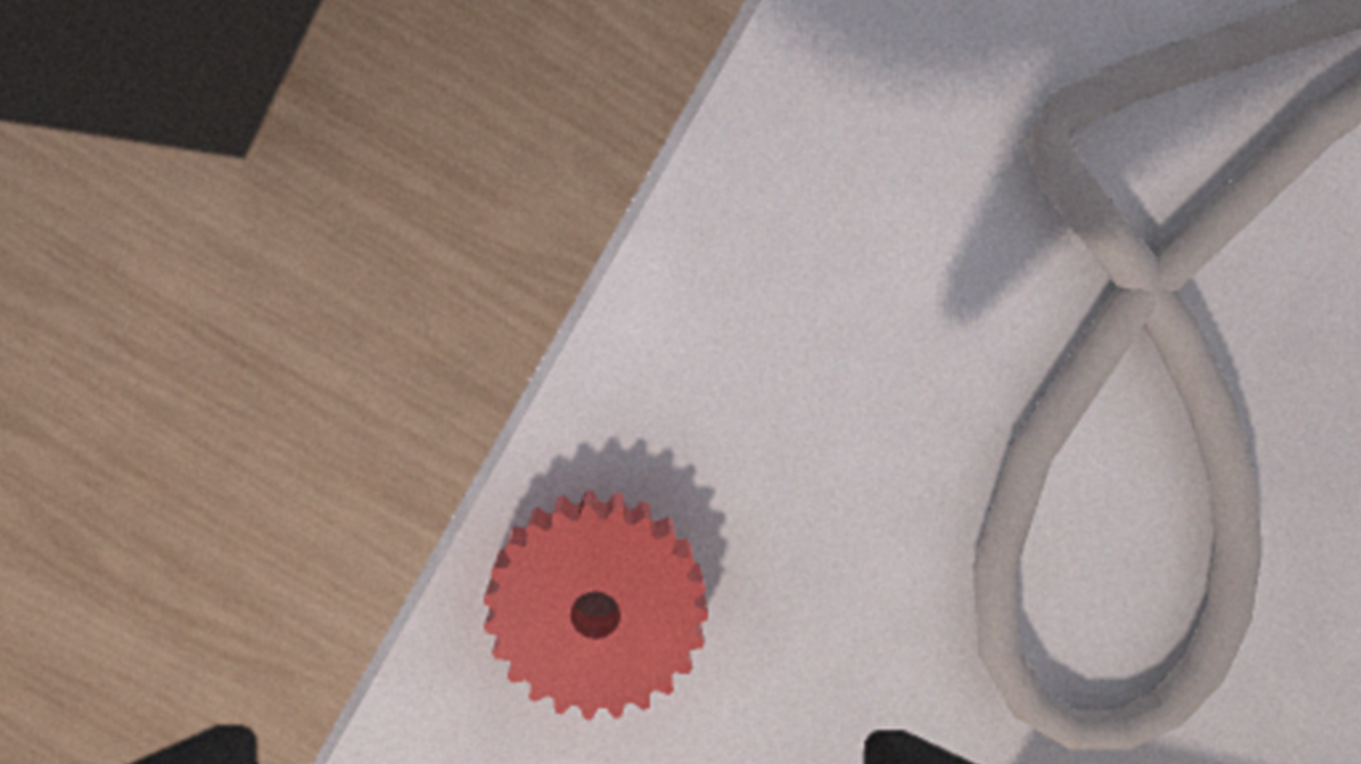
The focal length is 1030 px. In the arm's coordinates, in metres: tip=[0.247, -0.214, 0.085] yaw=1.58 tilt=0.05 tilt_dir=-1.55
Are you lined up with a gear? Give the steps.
Gear: pixel (582, 641)
Going straight down, the gripper lands at: (579, 593)
Offset right in the image ≈ 0.001 m
Offset up in the image ≈ -0.005 m
Image right, in the arm's axes = (cos(yaw), sin(yaw)) = (cos(1.58), sin(1.58)) = (-0.009, 1.000)
Image up, in the arm's axes = (-sin(yaw), cos(yaw)) = (-1.000, -0.009)
Move = offset right × image right + offset up × image up = 0.001 × (-0.009, 1.000) + (-0.005) × (-1.000, -0.009) = (0.005, 0.001) m
Goal = tip + move = (0.247, -0.214) + (0.005, 0.001) = (0.252, -0.213) m
Length of the move = √(0.005² + 0.001²) = 0.005 m
Lined up (within 0.02 m)? 0.005 < 0.02, so yes
